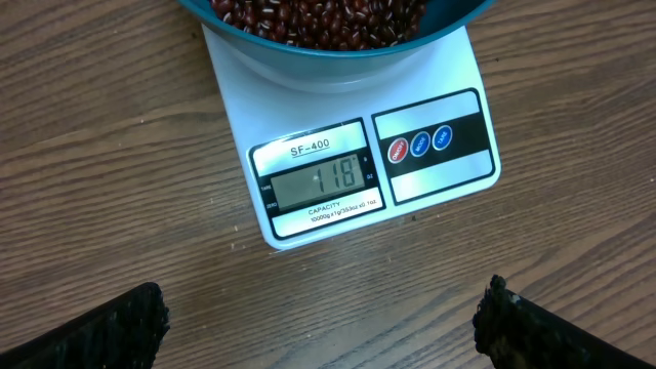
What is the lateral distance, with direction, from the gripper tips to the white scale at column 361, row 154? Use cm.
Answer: right by 1.9 centimeters
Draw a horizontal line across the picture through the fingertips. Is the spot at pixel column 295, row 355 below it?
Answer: yes
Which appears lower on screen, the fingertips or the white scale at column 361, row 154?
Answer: the fingertips
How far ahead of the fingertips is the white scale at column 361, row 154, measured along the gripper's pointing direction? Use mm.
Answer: about 113 millimeters
